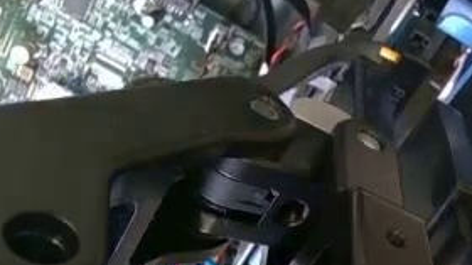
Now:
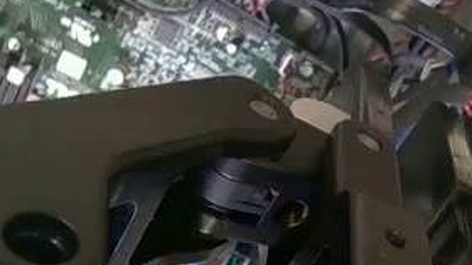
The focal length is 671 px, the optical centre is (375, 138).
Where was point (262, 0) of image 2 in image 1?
out of view
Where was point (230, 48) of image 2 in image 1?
[146, 21]
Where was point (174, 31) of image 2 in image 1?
[85, 2]
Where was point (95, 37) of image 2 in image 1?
out of view
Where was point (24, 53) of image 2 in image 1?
out of view
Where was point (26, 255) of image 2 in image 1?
on the gripper
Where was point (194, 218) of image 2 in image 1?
on the gripper
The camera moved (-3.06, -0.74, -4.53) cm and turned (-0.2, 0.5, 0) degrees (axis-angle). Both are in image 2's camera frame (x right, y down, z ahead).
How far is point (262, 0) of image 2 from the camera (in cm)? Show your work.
Match in image 1: out of view, so can't triangulate
Depth by eye ~ 33.3 cm
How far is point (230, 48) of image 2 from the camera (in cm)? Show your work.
Match in image 1: (146, 21)
Lens distortion: small
Without the rotation = (146, 21) rotated by (0.2, -0.5, 0) degrees = (139, 18)
Parallax in x = 139 - 230 = -91 px
Pixels from centre = 139 - 375 = -236 px
Depth = (focal length * move right - pixels from centre * move ahead) / parallax = (671 * (-3.06) - (-236) * (-4.53)) / (-91) = (-2053.26 - 1069.08) / (-91) = -3122.34 / (-91) = 34.3 cm
